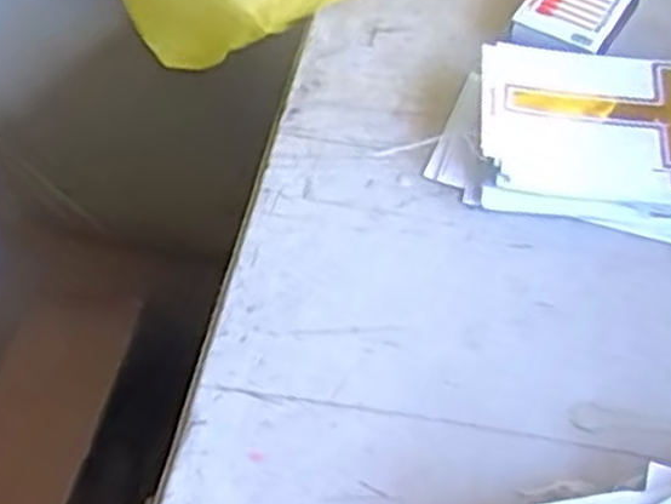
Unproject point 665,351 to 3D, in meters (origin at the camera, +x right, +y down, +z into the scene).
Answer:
(0.107, 0.032, 0.304)

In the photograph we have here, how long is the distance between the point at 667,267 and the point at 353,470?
130 mm

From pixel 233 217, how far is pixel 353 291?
0.525 m

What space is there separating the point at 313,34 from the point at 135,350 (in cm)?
57.3

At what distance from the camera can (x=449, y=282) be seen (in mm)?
324

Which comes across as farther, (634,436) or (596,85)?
(596,85)

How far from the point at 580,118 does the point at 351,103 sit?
88 mm

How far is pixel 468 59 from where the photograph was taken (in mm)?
384

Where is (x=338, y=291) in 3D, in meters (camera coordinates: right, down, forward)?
(0.001, 0.013, 0.324)

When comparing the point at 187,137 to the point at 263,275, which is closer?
the point at 263,275

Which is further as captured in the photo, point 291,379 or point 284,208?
point 284,208

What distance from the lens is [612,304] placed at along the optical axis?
1.034 ft

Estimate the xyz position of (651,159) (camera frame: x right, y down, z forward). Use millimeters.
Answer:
(110, -32, 332)

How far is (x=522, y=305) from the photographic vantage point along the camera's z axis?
12.43 inches

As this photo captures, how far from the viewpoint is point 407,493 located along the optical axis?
0.280 metres

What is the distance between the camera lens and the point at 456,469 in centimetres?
28.4

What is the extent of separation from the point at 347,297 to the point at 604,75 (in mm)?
131

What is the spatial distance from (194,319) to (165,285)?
0.041 meters

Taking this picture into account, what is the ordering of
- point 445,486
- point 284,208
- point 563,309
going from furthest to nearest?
1. point 284,208
2. point 563,309
3. point 445,486

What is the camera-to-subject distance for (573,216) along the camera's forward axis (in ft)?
1.100

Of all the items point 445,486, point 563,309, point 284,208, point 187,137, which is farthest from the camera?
point 187,137

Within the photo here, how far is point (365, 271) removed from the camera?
0.329 metres

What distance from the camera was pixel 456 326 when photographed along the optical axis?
0.313m
